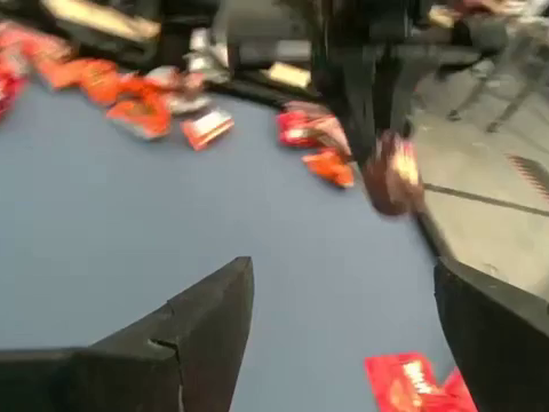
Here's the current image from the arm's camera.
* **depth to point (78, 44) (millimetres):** 509
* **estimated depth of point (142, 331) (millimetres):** 64
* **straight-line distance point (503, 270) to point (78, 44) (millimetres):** 2249
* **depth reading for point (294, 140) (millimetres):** 546
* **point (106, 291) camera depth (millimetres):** 311
